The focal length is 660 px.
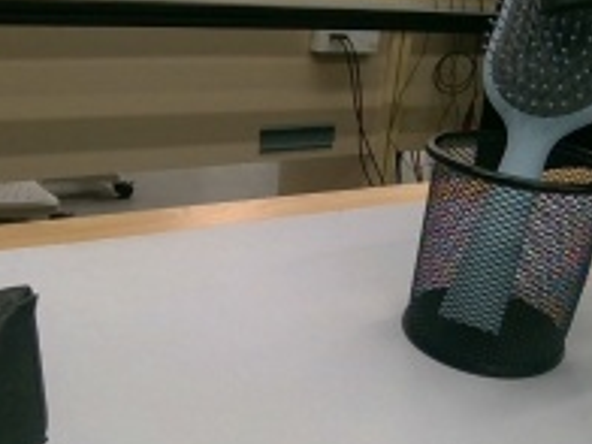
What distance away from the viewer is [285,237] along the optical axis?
45.3cm

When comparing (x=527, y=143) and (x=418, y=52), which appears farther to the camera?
(x=418, y=52)

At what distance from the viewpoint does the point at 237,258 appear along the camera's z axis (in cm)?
41.5

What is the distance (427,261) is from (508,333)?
2.01 inches

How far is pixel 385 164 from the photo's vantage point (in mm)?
1779

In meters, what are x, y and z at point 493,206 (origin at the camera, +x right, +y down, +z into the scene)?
(0.084, -0.006, 0.282)

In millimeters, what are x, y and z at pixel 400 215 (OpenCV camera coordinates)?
(79, -4, 508)

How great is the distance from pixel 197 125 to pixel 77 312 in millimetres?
1235

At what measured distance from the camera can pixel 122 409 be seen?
0.265m

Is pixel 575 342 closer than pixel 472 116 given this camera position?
Yes

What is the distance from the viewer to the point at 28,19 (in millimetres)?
1001

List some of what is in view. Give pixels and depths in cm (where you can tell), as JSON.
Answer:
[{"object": "pale blue hairbrush", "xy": [545, 107], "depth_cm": 32.6}, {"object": "black mesh cup", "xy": [508, 270]}]

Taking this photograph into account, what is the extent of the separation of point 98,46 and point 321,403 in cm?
124.2

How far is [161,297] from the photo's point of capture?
35.6 cm

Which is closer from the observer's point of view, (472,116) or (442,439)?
(442,439)

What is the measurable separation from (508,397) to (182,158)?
1.328m

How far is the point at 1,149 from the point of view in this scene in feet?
4.454

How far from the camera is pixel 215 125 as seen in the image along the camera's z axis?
5.093ft
